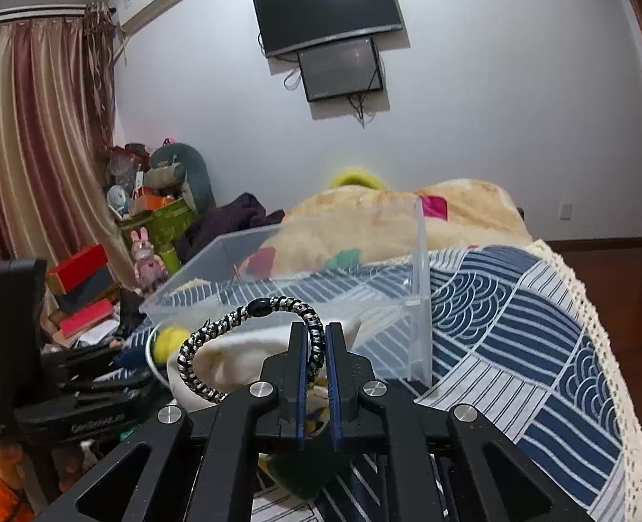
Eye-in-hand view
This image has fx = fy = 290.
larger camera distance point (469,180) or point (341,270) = Point (469,180)
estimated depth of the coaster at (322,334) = Not in the image
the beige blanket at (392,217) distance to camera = 0.295 meters
